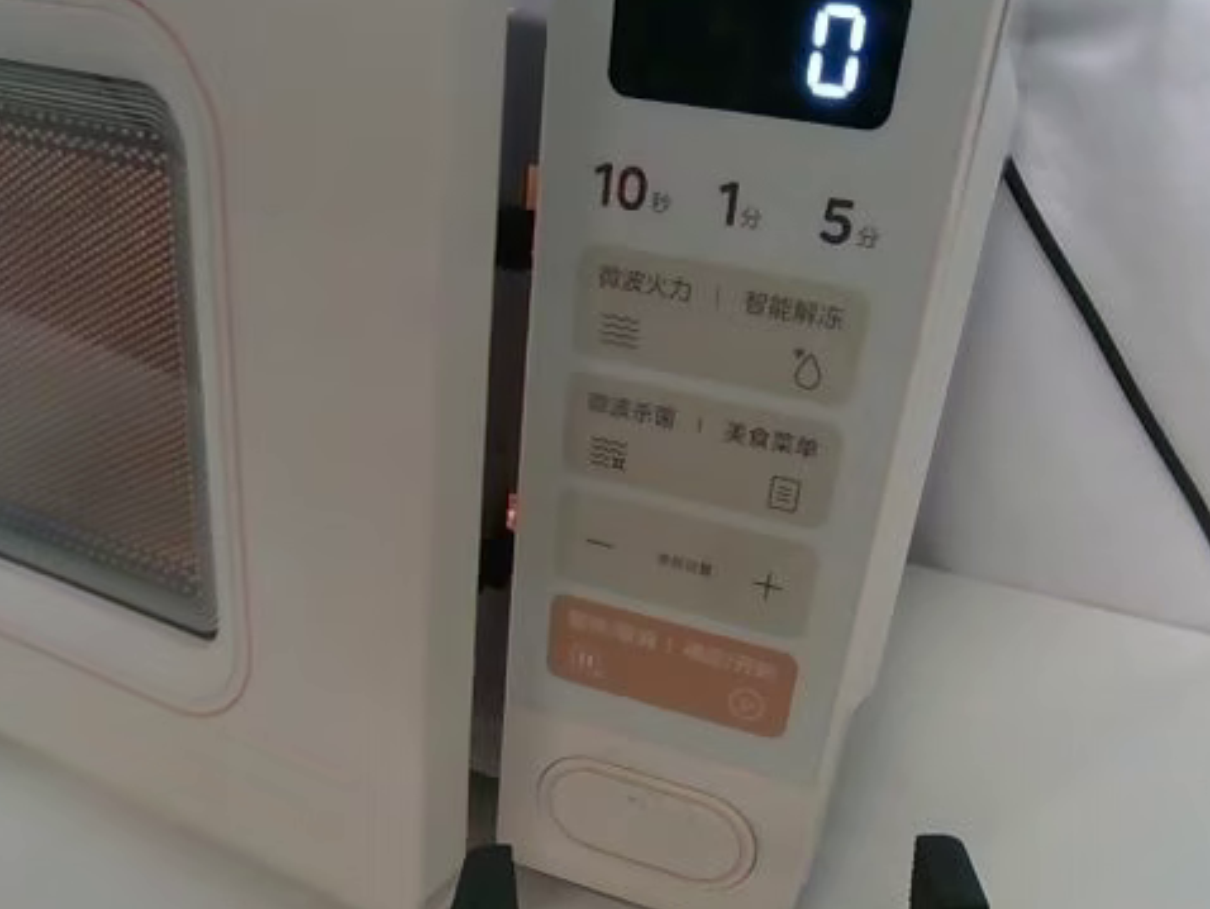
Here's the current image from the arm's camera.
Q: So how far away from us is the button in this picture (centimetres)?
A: 24.8 centimeters
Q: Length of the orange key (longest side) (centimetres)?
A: 5.8 centimeters
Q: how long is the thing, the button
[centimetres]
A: 5.7 centimeters
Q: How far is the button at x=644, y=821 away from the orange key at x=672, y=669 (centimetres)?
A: 4.6 centimeters
